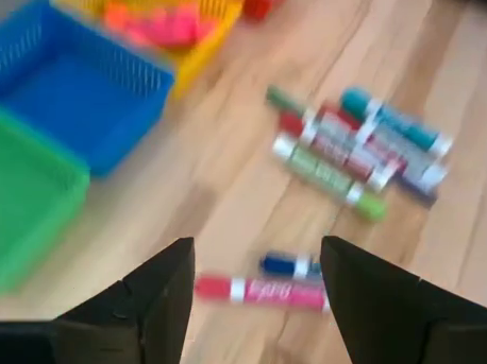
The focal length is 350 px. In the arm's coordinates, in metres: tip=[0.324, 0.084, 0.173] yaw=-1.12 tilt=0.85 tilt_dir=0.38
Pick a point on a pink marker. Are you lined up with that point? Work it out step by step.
Pink marker: pixel (273, 292)
Going straight down, the gripper lands at: (224, 328)
Gap right in the image: about 0.036 m
Gap up in the image: about 0.025 m
Image right, in the arm's axes = (cos(yaw), sin(yaw)) = (cos(-1.12), sin(-1.12)) = (0.436, -0.900)
Image up, in the arm's axes = (-sin(yaw), cos(yaw)) = (0.900, 0.436)
Move = gap right * image right + gap up * image up = 0.036 * (0.436, -0.900) + 0.025 * (0.900, 0.436) = (0.038, -0.021) m
New position = tip + move = (0.324, 0.084) + (0.038, -0.021) = (0.362, 0.063) m
Length of the move = sqrt(0.038^2 + (-0.021)^2) = 0.043 m
Lined up (within 0.02 m)? 0.043 >= 0.02, so no
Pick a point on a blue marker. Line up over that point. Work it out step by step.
Blue marker: pixel (360, 105)
Going straight down, the gripper lands at: (224, 328)
Gap right in the image: about 0.140 m
Gap up in the image: about 0.218 m
Image right, in the arm's axes = (cos(yaw), sin(yaw)) = (cos(-1.12), sin(-1.12)) = (0.436, -0.900)
Image up, in the arm's axes = (-sin(yaw), cos(yaw)) = (0.900, 0.436)
Move = gap right * image right + gap up * image up = 0.140 * (0.436, -0.900) + 0.218 * (0.900, 0.436) = (0.257, -0.031) m
New position = tip + move = (0.324, 0.084) + (0.257, -0.031) = (0.581, 0.053) m
Length of the move = sqrt(0.257^2 + (-0.031)^2) = 0.259 m
Lined up to begin with (within 0.02 m)? 0.259 >= 0.02, so no
